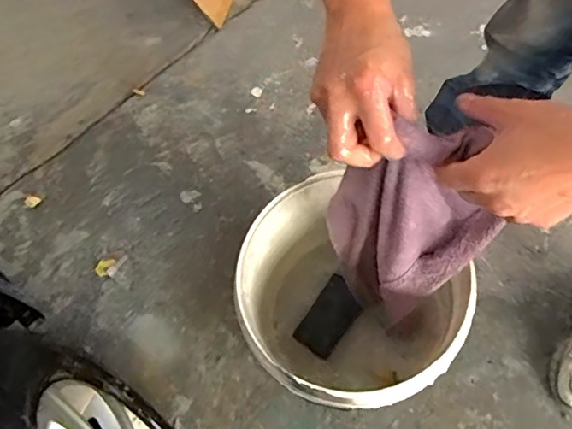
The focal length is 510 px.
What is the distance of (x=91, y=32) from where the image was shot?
4.507 ft

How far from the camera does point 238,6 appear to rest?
1.375 meters

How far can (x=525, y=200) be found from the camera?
348mm

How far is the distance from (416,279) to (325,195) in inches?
8.18

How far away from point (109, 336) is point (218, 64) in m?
0.687

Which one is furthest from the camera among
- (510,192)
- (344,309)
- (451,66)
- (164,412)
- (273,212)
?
(451,66)

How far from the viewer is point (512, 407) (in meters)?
0.883

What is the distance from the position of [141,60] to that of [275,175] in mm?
496

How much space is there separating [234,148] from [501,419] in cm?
76.8

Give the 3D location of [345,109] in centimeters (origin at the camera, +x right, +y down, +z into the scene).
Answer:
(4.5, -7.8, 38.0)

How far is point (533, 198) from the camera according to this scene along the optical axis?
345 millimetres

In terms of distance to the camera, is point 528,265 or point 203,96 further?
point 203,96

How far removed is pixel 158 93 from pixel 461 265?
932 millimetres

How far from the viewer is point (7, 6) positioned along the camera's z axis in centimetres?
144.7

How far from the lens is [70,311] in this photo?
1041 mm

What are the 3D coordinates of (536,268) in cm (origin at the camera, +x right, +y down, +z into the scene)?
(49.5, 10.7, 98.2)

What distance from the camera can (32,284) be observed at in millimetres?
1077

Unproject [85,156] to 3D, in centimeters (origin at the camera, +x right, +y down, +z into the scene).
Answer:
(-45.5, -13.2, 120.1)

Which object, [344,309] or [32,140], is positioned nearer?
[344,309]

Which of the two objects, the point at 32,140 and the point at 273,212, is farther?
the point at 32,140

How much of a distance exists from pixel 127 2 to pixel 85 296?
2.739ft

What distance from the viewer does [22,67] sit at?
4.326ft

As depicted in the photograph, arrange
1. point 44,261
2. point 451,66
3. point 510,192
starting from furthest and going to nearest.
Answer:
point 451,66, point 44,261, point 510,192
